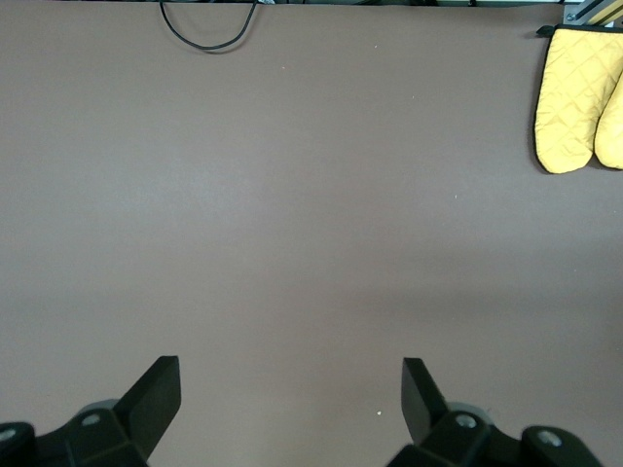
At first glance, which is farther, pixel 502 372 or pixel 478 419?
pixel 502 372

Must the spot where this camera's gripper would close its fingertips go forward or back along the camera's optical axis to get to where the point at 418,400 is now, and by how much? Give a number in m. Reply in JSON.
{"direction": "back", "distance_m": 0.039}

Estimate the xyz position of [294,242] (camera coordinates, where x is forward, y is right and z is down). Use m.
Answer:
(0.633, -0.034, 0.008)

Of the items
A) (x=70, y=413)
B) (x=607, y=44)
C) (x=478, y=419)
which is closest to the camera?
(x=478, y=419)

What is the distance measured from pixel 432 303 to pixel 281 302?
0.256m

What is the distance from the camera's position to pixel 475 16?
24.30 inches

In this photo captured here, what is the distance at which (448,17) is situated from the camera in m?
0.617

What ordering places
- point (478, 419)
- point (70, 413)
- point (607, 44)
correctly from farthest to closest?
point (70, 413) → point (607, 44) → point (478, 419)

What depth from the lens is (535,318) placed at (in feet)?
2.104

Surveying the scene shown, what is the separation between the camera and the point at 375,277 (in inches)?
25.05

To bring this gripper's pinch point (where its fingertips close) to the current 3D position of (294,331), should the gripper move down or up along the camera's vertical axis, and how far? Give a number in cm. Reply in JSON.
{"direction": "down", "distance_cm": 9.7}

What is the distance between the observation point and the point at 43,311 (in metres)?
0.642

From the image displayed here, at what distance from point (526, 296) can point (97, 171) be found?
756mm

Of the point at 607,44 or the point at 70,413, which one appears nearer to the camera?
the point at 607,44

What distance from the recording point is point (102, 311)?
0.642 m

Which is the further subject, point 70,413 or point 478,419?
point 70,413

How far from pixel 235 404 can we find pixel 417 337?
334 millimetres

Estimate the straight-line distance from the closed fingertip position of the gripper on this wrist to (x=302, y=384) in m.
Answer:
0.518

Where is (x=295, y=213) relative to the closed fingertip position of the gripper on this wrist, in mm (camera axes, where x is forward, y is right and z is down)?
(467, -22, -103)

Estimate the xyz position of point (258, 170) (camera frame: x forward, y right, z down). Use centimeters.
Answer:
(62.9, -9.3, -11.2)

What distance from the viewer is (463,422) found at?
0.338 ft

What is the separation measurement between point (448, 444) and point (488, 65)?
67.6 centimetres

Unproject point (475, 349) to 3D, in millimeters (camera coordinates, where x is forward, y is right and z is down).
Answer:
(643, 276, 192)

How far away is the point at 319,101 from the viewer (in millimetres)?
624

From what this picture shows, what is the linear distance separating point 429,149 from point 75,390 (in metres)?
0.734

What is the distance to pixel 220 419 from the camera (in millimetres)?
650

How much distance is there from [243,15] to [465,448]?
27.18 inches
